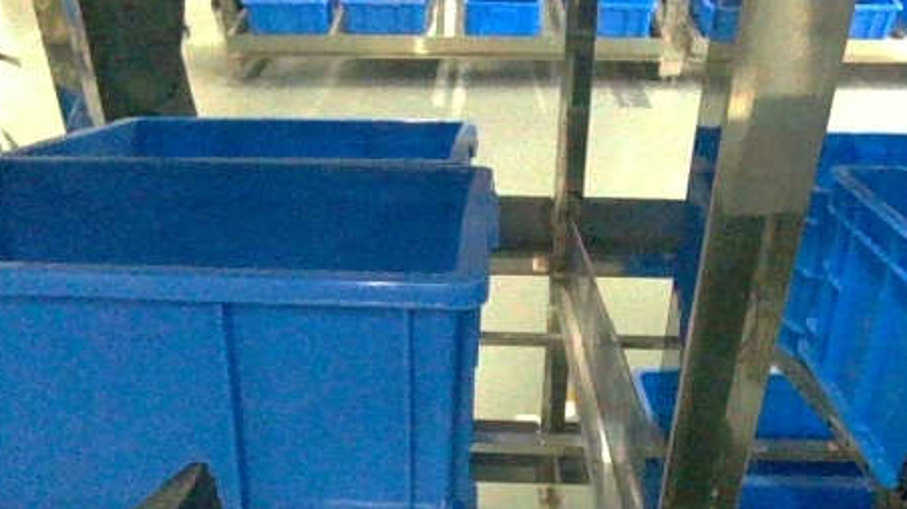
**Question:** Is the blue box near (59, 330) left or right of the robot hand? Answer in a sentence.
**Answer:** Relative to the end effector, the blue box near (59, 330) falls on the left.

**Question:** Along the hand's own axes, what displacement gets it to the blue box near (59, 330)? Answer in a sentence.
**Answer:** It's 9.4 inches to the left, 6.7 inches down and 11.5 inches forward.

